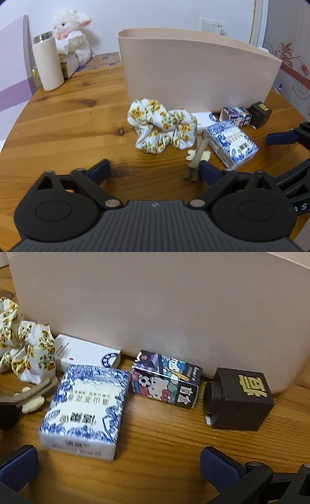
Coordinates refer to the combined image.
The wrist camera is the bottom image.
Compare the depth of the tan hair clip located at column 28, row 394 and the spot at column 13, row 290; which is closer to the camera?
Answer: the tan hair clip located at column 28, row 394
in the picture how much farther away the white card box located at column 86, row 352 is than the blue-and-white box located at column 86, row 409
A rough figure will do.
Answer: 2 in
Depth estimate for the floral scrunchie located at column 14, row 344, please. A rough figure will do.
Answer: 7 in
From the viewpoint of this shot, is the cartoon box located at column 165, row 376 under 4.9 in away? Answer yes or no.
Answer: no
